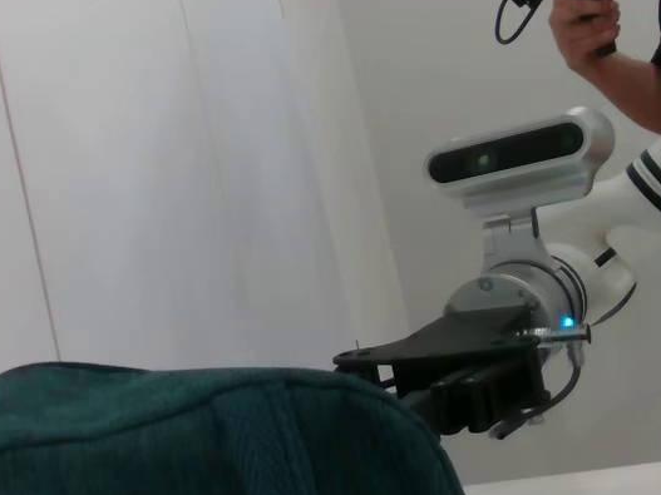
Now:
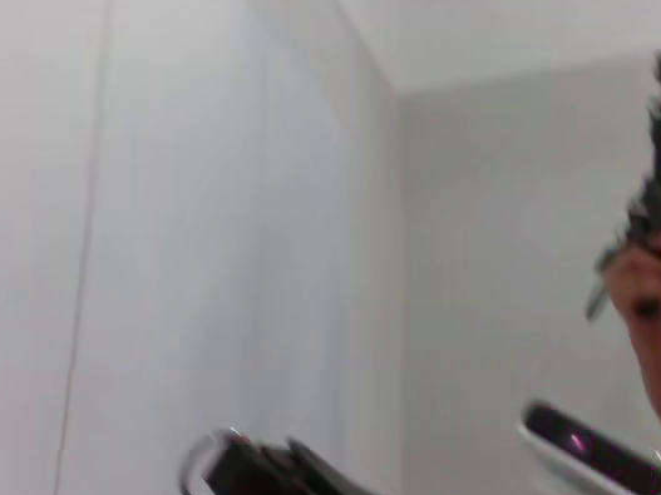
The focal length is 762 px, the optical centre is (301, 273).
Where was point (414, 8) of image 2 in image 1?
out of view
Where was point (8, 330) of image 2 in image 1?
out of view
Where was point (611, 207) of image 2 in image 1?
out of view
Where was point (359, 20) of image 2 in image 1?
out of view
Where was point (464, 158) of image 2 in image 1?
out of view
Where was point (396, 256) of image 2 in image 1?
[350, 43]
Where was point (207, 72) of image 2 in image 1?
out of view
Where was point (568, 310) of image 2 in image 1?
[536, 57]
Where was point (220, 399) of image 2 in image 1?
[204, 224]
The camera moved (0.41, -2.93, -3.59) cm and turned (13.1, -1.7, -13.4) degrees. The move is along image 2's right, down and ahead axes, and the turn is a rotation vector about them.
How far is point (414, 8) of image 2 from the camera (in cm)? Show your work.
Match in image 1: out of view, so can't triangulate
Depth ≈ 189.1 cm
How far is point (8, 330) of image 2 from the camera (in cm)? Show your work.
Match in image 1: out of view, so can't triangulate
Depth ≈ 65.0 cm
